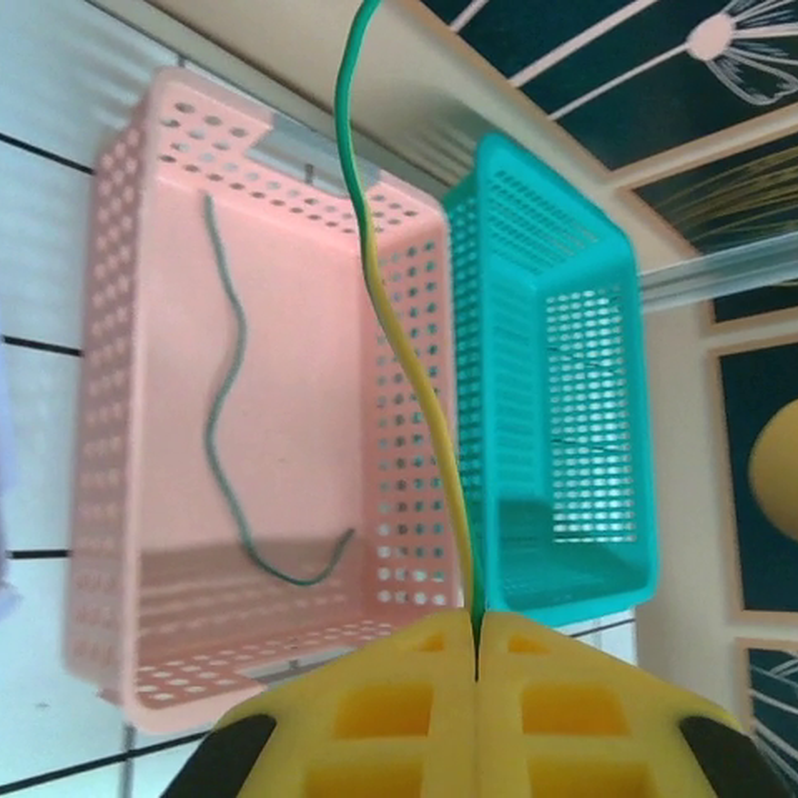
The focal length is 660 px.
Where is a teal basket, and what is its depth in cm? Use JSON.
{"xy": [549, 336], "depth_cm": 68.1}
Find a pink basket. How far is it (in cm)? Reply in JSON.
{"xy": [325, 439], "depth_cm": 44.9}
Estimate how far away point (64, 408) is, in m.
0.324
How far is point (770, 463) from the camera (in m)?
0.773
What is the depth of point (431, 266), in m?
0.455
